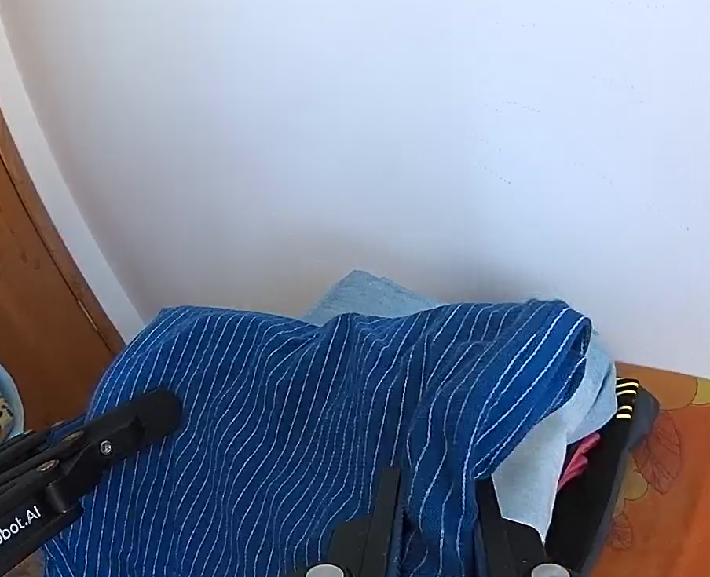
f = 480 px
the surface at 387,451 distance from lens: 13 cm.
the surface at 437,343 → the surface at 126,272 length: 144 cm.
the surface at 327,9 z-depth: 38 cm.
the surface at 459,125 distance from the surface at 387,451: 30 cm.
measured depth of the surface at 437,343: 13 cm.
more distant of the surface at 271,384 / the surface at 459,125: The surface at 459,125.
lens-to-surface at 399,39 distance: 35 cm.
